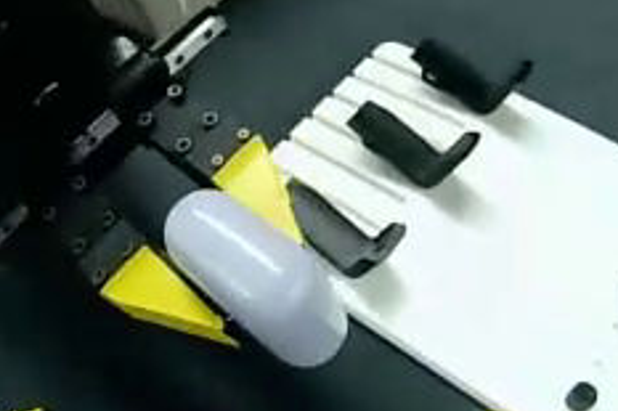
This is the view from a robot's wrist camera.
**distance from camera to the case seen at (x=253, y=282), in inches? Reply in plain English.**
The depth of the case seen at (x=253, y=282) is 5.0 inches.

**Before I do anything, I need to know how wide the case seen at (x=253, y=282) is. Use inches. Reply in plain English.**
To fit around the case seen at (x=253, y=282), the fingers should spread 0.9 inches.

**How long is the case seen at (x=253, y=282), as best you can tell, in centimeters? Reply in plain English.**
The actual length of the case seen at (x=253, y=282) is close to 5.5 centimeters.

